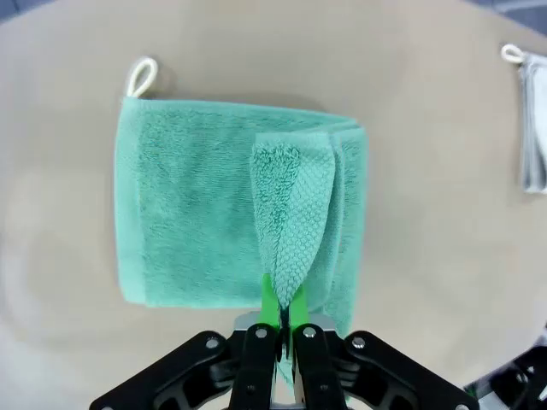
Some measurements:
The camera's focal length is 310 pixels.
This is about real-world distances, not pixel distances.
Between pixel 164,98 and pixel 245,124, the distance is 66 mm.
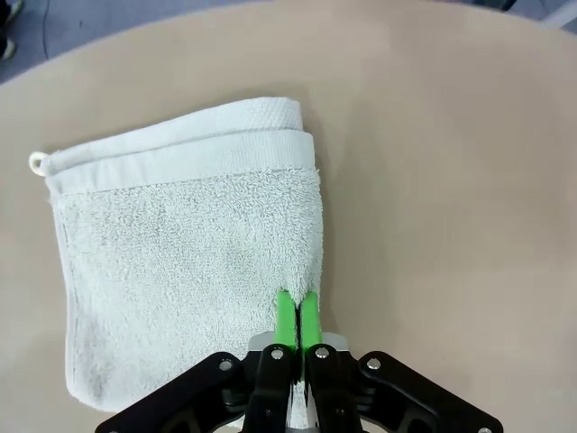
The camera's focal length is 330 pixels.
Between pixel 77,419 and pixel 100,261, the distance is 204 mm.
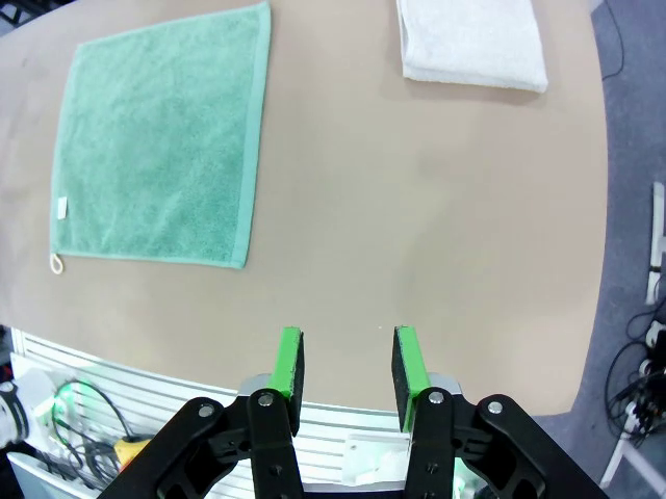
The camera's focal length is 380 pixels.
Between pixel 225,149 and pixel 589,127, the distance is 449 mm.
